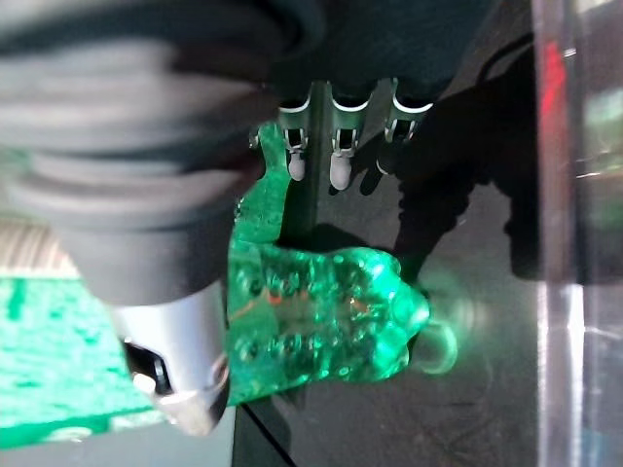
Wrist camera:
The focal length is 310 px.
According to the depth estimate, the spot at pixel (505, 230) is 151 mm from the camera.
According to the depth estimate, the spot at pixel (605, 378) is 126 mm from the camera.
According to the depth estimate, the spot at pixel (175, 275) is 60 mm from the camera.
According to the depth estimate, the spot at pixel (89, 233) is 53 mm from the camera.
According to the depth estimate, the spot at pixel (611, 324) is 126 mm from the camera.
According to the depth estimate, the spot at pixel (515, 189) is 147 mm from the camera.
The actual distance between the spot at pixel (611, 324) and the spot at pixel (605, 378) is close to 23 mm.
